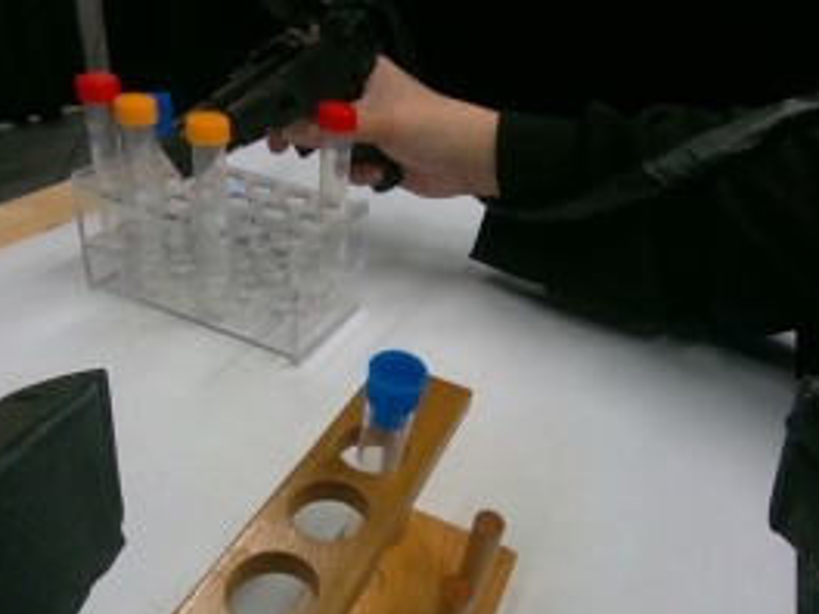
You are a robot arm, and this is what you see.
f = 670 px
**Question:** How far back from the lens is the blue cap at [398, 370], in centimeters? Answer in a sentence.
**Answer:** The blue cap at [398, 370] sits 18 centimeters from the camera.

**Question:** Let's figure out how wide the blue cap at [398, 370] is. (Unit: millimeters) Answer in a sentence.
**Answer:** The physical width of the blue cap at [398, 370] comes out to 15 millimeters.

